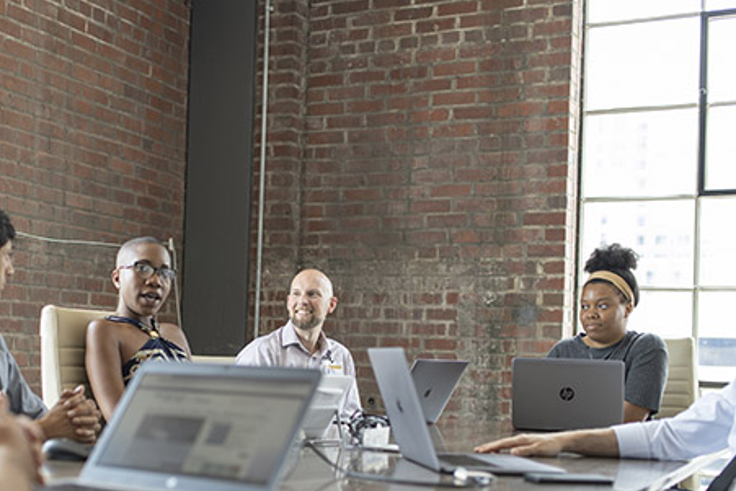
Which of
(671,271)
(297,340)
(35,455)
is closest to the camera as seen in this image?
(35,455)

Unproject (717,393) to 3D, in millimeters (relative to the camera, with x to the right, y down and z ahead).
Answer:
(937, 399, 2702)

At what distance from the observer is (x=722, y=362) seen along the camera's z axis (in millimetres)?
5076

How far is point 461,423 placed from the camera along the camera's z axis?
3.86 meters

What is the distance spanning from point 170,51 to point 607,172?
8.50ft

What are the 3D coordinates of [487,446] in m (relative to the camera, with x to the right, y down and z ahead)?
(0.32, 0.53, 2.66)

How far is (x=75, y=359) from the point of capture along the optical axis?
11.4 ft

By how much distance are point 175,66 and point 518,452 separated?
3.95 metres

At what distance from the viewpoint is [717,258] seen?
5.13m

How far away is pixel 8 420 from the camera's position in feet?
4.53

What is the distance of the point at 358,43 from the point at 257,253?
1353 mm

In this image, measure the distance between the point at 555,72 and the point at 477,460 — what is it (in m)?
3.37

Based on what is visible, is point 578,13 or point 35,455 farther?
point 578,13

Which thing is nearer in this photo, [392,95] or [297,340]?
[297,340]

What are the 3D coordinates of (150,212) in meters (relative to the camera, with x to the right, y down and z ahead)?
(-1.23, -0.18, 5.68)

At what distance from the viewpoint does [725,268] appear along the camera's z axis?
5102mm

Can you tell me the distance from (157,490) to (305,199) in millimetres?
4421

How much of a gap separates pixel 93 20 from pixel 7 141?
0.92m

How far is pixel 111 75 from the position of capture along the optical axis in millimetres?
5417

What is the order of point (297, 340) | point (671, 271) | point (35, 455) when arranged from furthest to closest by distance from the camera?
point (671, 271), point (297, 340), point (35, 455)

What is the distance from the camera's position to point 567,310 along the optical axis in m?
5.25

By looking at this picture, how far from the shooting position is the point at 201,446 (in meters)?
1.56

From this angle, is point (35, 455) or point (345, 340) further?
point (345, 340)
